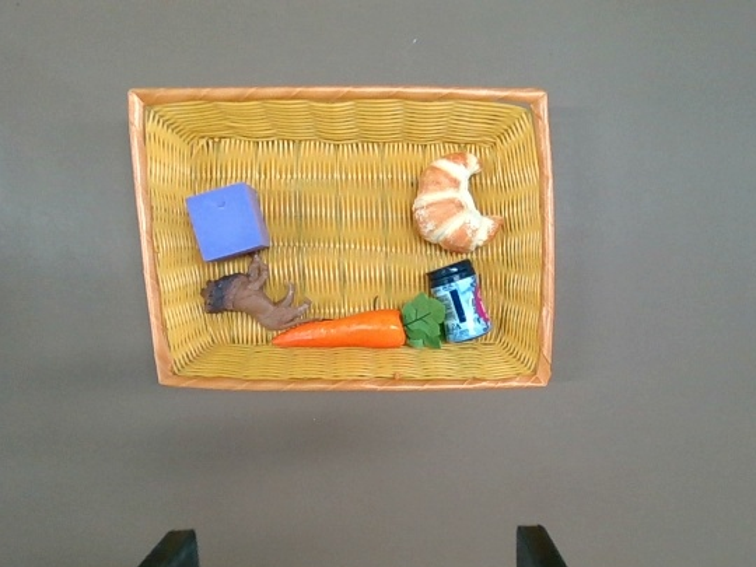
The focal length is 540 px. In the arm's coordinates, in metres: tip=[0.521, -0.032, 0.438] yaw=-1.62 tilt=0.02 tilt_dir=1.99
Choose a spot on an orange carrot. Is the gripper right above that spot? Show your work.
Orange carrot: pixel (374, 328)
Where the gripper would land: (388, 347)
Gap right in the image ≈ -0.014 m
Gap up in the image ≈ 0.020 m
Image right, in the arm's axes = (cos(yaw), sin(yaw)) = (cos(-1.62), sin(-1.62)) = (-0.049, -0.999)
Image up, in the arm's axes = (-sin(yaw), cos(yaw)) = (0.999, -0.049)
Move = gap right · image right + gap up · image up = -0.014 · (-0.049, -0.999) + 0.020 · (0.999, -0.049) = (0.021, 0.013) m
Target = tip + move = (0.521, -0.032) + (0.021, 0.013) = (0.542, -0.019) m
Length of the move = √(0.021² + 0.013²) = 0.025 m
Lined up (within 0.02 m)? 0.025 ≥ 0.02, so no
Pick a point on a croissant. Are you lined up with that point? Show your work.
Croissant: pixel (450, 220)
Where the gripper would land: (388, 347)
Gap right in the image ≈ 0.062 m
Gap up in the image ≈ 0.127 m
Image right, in the arm's axes = (cos(yaw), sin(yaw)) = (cos(-1.62), sin(-1.62)) = (-0.049, -0.999)
Image up, in the arm's axes = (-sin(yaw), cos(yaw)) = (0.999, -0.049)
Move = gap right · image right + gap up · image up = 0.062 · (-0.049, -0.999) + 0.127 · (0.999, -0.049) = (0.124, -0.068) m
Target = tip + move = (0.521, -0.032) + (0.124, -0.068) = (0.645, -0.100) m
Length of the move = √(0.124² + (-0.068)²) = 0.141 m
Lined up (within 0.02 m)? 0.141 ≥ 0.02, so no
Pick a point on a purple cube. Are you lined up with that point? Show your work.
Purple cube: pixel (226, 216)
Where the gripper would land: (388, 347)
Gap right in the image ≈ -0.151 m
Gap up in the image ≈ 0.131 m
Image right, in the arm's axes = (cos(yaw), sin(yaw)) = (cos(-1.62), sin(-1.62)) = (-0.049, -0.999)
Image up, in the arm's axes = (-sin(yaw), cos(yaw)) = (0.999, -0.049)
Move = gap right · image right + gap up · image up = -0.151 · (-0.049, -0.999) + 0.131 · (0.999, -0.049) = (0.138, 0.144) m
Target = tip + move = (0.521, -0.032) + (0.138, 0.144) = (0.659, 0.112) m
Length of the move = √(0.138² + 0.144²) = 0.199 m
Lined up (within 0.02 m)? 0.199 ≥ 0.02, so no
